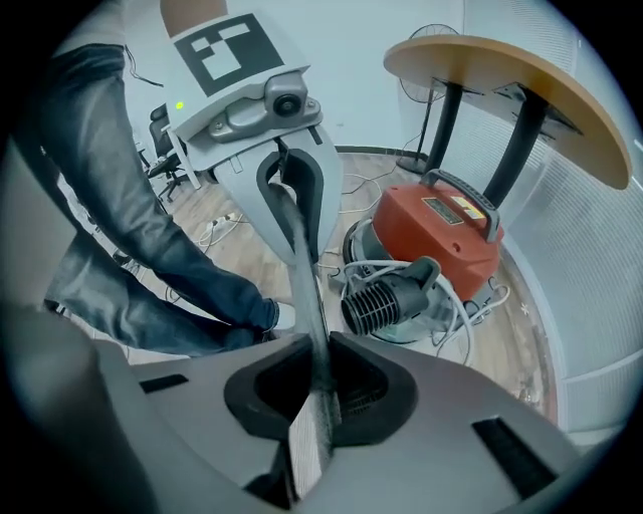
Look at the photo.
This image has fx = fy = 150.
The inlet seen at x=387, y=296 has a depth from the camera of 16.3 centimeters.
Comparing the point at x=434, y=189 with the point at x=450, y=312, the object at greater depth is the point at x=434, y=189.
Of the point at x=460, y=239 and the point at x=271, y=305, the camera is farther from the point at x=271, y=305.
